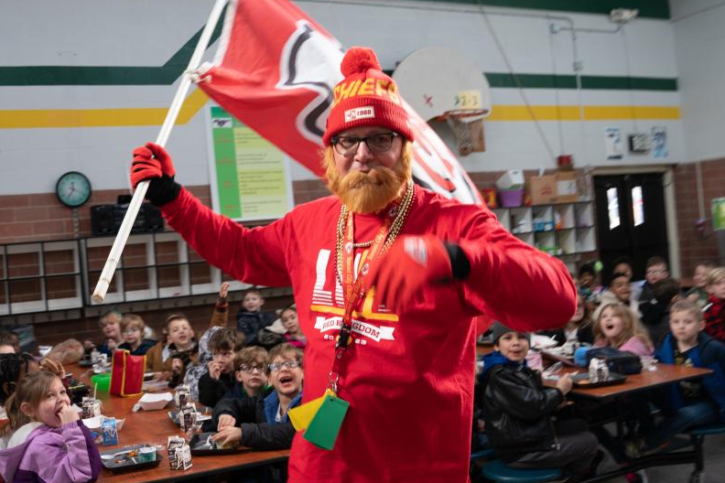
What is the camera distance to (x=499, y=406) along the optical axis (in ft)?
12.8

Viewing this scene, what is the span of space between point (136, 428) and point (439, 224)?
276 cm

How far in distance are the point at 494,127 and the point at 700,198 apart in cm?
372

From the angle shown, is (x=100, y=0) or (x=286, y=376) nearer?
(x=286, y=376)

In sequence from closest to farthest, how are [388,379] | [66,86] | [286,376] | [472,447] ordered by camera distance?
[388,379] < [286,376] < [472,447] < [66,86]

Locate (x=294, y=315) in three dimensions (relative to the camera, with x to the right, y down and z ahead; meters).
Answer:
(-0.62, 0.67, 6.54)

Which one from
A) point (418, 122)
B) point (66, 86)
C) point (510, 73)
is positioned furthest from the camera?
point (510, 73)

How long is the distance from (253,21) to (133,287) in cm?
572

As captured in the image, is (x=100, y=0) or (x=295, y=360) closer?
(x=295, y=360)

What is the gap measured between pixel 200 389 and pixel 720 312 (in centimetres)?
383

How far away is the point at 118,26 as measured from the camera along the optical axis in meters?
8.13

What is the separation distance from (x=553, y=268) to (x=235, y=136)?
296 inches

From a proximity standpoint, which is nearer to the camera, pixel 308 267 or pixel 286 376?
pixel 308 267

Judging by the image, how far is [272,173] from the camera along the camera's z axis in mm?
8731

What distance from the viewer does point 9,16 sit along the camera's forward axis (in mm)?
7687

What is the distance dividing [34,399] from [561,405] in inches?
123

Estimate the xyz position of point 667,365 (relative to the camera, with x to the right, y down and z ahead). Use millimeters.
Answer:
(2004, 814, 4712)

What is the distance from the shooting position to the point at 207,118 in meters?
8.49

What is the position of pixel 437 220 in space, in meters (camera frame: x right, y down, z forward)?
(0.18, -0.05, 1.74)

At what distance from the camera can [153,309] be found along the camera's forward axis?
8.14 meters

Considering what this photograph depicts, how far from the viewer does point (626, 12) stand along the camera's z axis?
35.4ft

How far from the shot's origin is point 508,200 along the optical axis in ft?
32.1

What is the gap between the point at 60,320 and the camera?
7734 millimetres
